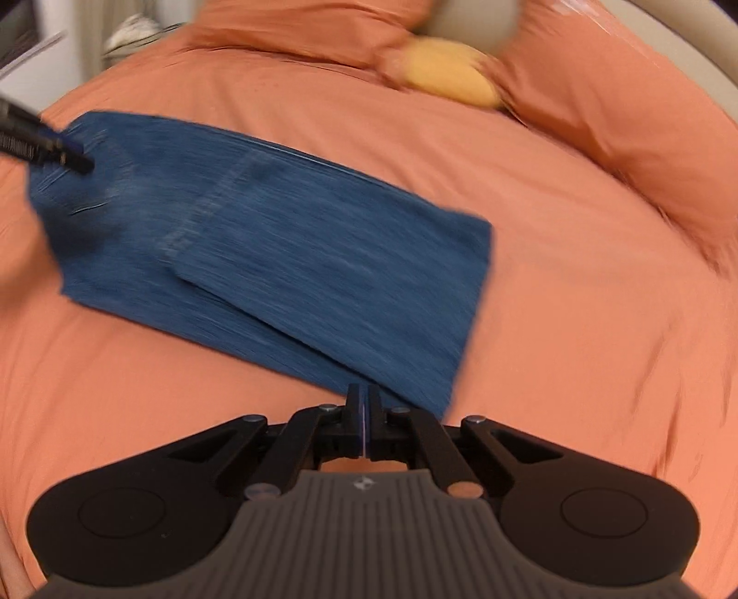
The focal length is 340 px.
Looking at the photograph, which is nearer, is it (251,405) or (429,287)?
(251,405)

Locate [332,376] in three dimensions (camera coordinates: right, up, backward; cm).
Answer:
(-2.6, -4.7, -22.9)

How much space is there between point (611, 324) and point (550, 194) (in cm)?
19.2

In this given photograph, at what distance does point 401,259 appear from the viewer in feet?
0.921

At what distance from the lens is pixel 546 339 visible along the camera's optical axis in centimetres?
26.4

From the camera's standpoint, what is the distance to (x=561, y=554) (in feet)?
0.119

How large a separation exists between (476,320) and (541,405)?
0.087 metres

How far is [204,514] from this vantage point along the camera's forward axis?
0.149 ft

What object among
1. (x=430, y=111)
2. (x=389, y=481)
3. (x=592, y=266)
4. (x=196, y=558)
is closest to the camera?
(x=196, y=558)

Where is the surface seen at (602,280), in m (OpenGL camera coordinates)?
(0.252, 0.030, -0.312)

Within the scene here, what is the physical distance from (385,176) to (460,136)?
16.6 centimetres

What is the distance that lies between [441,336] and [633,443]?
206 mm

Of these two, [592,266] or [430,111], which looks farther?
[430,111]

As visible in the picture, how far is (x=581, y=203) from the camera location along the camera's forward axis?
38.4 centimetres

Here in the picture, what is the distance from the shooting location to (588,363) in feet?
0.837

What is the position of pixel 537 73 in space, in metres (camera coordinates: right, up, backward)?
(0.287, 0.407, -0.435)

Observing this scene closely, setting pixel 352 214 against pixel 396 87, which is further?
pixel 396 87

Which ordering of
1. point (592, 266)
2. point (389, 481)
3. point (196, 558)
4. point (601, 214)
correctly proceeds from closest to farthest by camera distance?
point (196, 558) < point (389, 481) < point (592, 266) < point (601, 214)

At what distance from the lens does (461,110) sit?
480mm

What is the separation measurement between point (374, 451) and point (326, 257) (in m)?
0.208

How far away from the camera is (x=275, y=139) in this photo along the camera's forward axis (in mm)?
373

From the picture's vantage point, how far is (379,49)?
0.497 meters

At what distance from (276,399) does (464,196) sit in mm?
277
